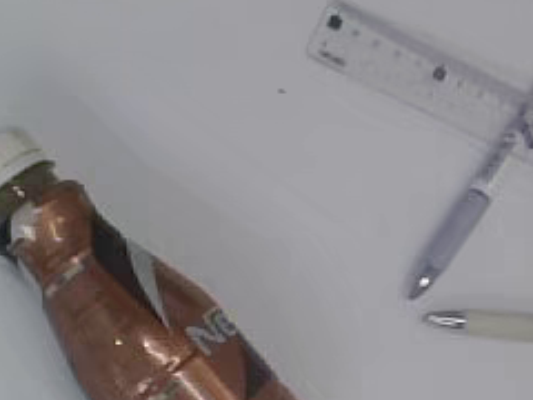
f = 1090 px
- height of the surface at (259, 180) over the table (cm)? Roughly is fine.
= 0
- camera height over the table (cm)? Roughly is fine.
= 43
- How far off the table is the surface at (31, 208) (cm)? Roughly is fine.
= 4
